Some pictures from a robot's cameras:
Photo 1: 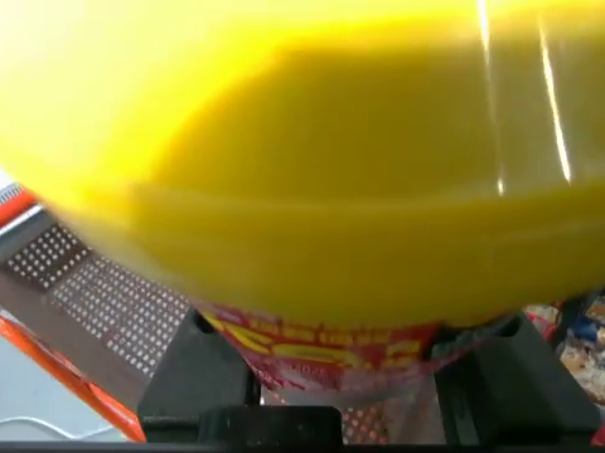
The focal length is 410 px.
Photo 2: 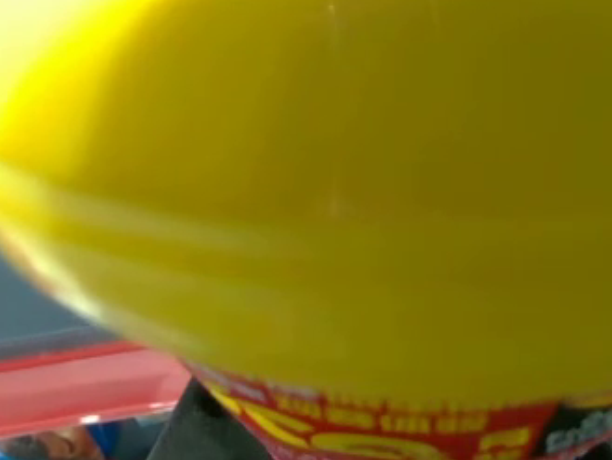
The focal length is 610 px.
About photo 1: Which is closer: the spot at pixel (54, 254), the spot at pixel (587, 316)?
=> the spot at pixel (54, 254)
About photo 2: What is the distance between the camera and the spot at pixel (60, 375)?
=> 294 millimeters
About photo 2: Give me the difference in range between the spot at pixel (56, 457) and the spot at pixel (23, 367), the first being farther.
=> 372 millimeters
